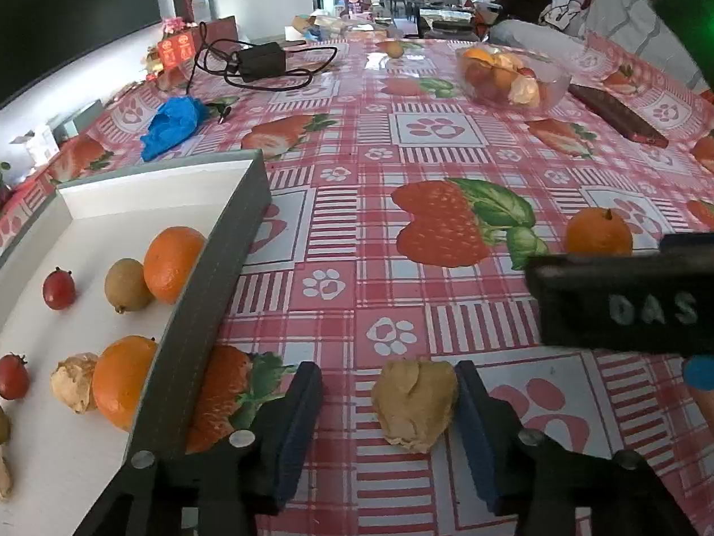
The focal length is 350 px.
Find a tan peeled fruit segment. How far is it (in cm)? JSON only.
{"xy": [414, 395], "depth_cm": 10.3}
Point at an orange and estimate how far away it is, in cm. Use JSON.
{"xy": [171, 254], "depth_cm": 12.9}
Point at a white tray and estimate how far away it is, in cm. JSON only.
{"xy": [89, 232], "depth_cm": 19.2}
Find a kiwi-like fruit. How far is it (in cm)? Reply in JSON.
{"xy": [127, 293], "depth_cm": 13.0}
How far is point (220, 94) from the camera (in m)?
0.38
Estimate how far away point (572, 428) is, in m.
0.11
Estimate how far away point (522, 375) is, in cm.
12.5
